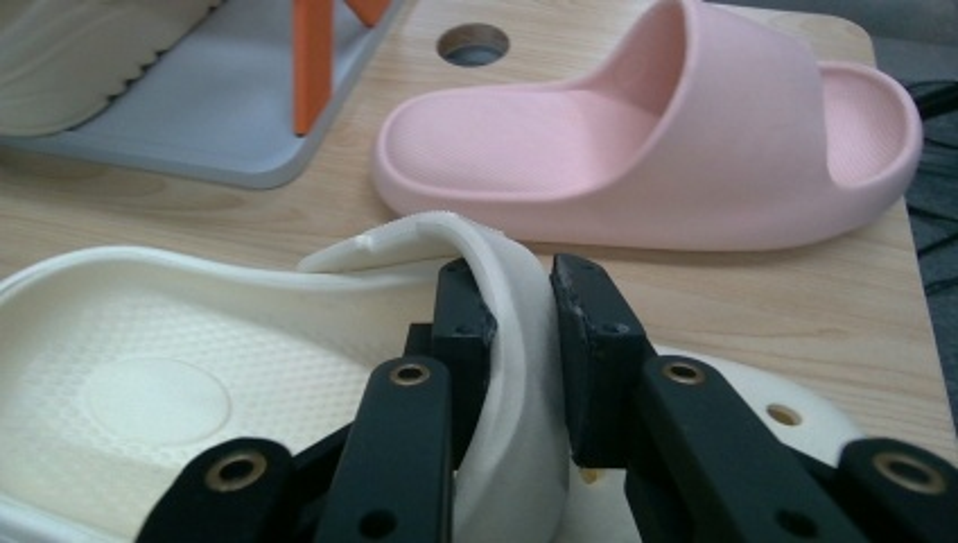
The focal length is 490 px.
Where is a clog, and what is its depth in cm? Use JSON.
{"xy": [724, 145], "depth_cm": 19.6}
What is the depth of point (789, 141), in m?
0.199
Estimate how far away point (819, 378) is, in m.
0.200
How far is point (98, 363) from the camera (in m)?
0.163
